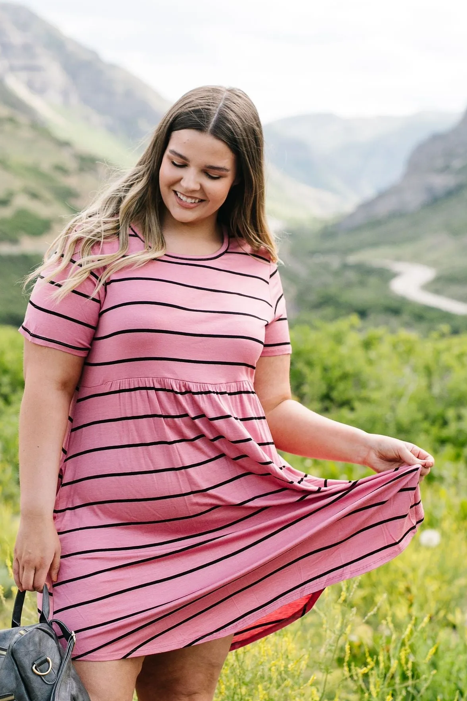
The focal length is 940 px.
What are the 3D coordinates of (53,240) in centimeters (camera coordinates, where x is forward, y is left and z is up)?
(222, 42, 26)

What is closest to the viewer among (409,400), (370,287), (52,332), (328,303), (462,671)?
(52,332)

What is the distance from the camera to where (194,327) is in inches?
80.5

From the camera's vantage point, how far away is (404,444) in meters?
2.42

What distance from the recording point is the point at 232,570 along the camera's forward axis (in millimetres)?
2082

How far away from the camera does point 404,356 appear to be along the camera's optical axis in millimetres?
7934

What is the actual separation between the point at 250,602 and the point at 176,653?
0.21m

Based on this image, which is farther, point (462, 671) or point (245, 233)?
point (462, 671)

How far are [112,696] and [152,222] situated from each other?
3.44 feet

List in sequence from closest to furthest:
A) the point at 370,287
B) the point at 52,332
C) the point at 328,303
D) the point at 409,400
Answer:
the point at 52,332, the point at 409,400, the point at 328,303, the point at 370,287

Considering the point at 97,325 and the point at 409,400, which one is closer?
the point at 97,325

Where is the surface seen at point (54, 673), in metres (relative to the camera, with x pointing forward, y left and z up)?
(1.81, 0.35, -0.64)

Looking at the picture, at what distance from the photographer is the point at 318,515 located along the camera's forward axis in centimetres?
223

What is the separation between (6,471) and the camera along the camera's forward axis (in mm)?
5859

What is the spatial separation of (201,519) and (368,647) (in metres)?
1.70

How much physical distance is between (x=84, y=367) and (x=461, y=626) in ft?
7.51

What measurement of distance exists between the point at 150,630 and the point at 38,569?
0.90ft

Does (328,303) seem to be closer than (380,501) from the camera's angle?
No

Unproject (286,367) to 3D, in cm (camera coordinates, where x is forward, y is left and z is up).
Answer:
(242, -14, -4)

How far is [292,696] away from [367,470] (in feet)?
8.52

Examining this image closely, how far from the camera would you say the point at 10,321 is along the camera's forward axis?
51368mm

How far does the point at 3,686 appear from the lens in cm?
176

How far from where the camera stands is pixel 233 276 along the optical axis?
7.25 ft
